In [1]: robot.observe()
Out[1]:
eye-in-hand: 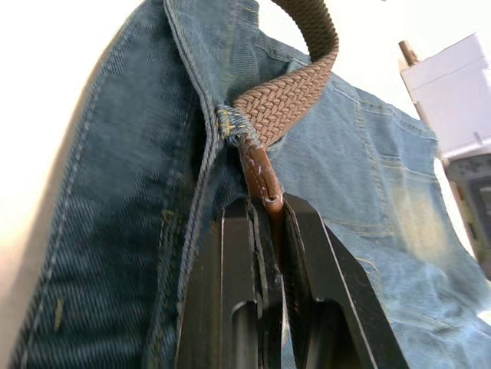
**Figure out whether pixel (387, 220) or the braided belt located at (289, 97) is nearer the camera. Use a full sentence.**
Of pixel (387, 220) and the braided belt located at (289, 97), the one nearer the lens is the braided belt located at (289, 97).

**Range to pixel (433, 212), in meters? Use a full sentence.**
The distance from the camera to pixel (433, 212) comes out to 0.410 meters.

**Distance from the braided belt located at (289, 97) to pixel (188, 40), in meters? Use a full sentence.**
A string stretched from pixel (188, 40) to the braided belt located at (289, 97) would measure 0.060 meters.

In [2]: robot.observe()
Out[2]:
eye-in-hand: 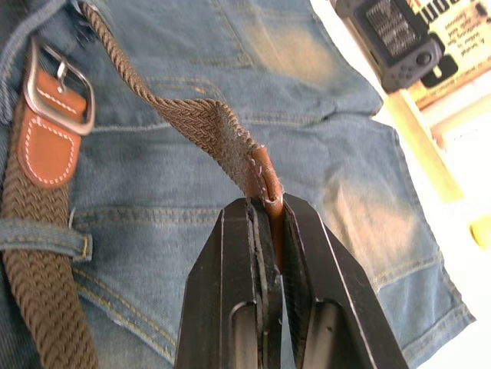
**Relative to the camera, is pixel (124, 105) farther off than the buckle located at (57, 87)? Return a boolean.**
true

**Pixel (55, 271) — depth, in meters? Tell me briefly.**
Along the camera's viewing axis, pixel (55, 271) is 0.129 meters out.

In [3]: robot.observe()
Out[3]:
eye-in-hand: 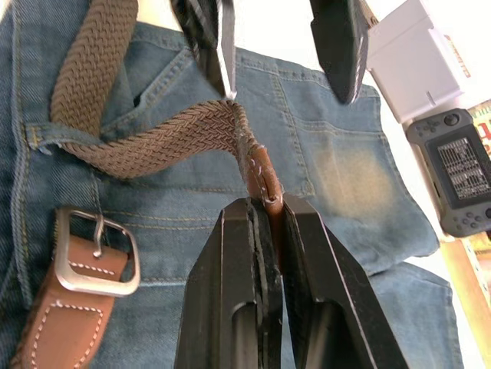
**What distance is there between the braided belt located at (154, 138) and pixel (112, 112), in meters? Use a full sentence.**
As the crow flies, the braided belt located at (154, 138) to pixel (112, 112) is 0.058 meters.

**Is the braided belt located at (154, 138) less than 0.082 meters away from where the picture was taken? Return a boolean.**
false

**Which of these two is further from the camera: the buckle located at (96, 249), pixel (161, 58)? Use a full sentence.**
Of the pair the buckle located at (96, 249) and pixel (161, 58), the one farther out is pixel (161, 58).

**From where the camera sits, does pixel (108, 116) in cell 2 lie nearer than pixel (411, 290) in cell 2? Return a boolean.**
true

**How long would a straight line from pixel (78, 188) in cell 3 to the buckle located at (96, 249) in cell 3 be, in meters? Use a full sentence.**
Pixel (78, 188) in cell 3 and the buckle located at (96, 249) in cell 3 sit about 0.039 meters from each other.

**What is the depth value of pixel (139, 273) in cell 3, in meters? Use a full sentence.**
Relative to the camera, pixel (139, 273) in cell 3 sits at a depth of 0.150 meters.

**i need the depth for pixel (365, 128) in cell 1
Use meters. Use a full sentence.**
Along the camera's viewing axis, pixel (365, 128) in cell 1 is 0.331 meters out.

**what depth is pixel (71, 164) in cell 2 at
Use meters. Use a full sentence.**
The z-distance from the camera to pixel (71, 164) in cell 2 is 0.159 meters.

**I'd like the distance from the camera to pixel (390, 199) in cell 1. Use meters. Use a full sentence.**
In camera coordinates, pixel (390, 199) in cell 1 has a depth of 0.313 meters.

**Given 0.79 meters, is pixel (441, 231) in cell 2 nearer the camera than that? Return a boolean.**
true

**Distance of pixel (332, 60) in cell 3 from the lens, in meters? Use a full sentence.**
Pixel (332, 60) in cell 3 has a depth from the camera of 0.157 meters.

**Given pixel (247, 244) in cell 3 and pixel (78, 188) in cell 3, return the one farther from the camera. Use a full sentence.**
Given pixel (247, 244) in cell 3 and pixel (78, 188) in cell 3, the farther one from the lens is pixel (78, 188) in cell 3.

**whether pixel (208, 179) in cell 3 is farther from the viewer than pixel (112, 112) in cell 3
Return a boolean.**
true

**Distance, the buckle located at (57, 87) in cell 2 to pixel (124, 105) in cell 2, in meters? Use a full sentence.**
The distance from the buckle located at (57, 87) in cell 2 to pixel (124, 105) in cell 2 is 0.051 meters.

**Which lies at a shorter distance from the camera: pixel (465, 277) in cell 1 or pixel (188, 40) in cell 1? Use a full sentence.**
Between pixel (465, 277) in cell 1 and pixel (188, 40) in cell 1, the one closer to the camera is pixel (188, 40) in cell 1.

